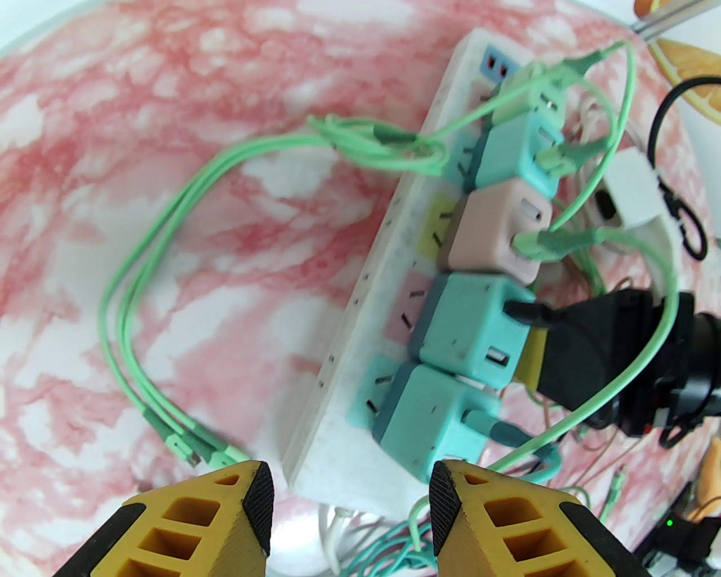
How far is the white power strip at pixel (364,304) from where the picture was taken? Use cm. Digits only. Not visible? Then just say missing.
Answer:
17
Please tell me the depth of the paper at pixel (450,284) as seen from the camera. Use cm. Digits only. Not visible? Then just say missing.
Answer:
missing
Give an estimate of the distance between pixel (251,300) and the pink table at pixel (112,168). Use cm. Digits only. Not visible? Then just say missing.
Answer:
11
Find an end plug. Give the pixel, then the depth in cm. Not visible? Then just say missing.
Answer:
(433,428), 13 centimeters
